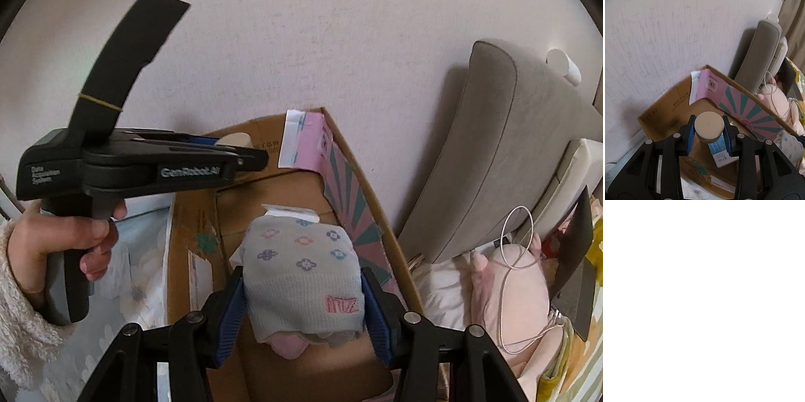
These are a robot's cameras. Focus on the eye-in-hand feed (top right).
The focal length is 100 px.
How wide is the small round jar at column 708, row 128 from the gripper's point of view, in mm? 33 mm
